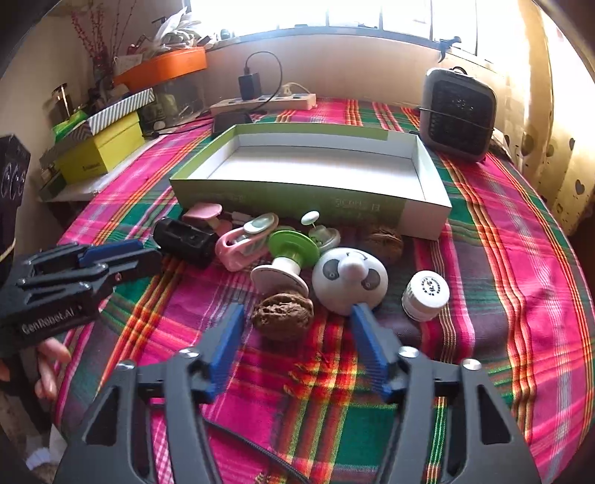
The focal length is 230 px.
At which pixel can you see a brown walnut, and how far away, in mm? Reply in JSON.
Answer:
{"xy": [283, 317], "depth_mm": 103}

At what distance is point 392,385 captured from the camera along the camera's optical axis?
61mm

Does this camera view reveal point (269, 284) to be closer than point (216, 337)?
No

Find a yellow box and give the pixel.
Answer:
[100, 149]

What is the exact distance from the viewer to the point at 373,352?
77mm

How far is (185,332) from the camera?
0.126m

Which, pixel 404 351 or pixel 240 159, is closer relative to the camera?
pixel 404 351

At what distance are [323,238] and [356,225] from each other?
0.039 metres

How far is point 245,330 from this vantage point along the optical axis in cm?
12.6

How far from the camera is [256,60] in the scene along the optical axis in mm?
476

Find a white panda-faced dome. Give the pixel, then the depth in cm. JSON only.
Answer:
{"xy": [350, 279], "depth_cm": 12.3}

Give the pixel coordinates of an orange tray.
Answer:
(164, 67)

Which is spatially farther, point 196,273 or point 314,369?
point 196,273

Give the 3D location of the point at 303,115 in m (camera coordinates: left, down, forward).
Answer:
(-0.014, -0.254, 0.382)

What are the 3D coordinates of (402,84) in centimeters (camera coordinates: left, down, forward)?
(-28.0, -43.5, 43.8)

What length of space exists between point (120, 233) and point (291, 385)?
0.233m

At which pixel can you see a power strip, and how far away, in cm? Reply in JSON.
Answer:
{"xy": [264, 102], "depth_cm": 42.7}

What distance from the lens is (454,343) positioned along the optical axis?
10.4 centimetres

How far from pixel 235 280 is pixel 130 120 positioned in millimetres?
507

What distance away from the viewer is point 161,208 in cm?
21.7

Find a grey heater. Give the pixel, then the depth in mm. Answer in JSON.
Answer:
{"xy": [459, 115], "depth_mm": 214}

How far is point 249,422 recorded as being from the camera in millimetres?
90

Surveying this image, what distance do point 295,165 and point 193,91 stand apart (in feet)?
1.796
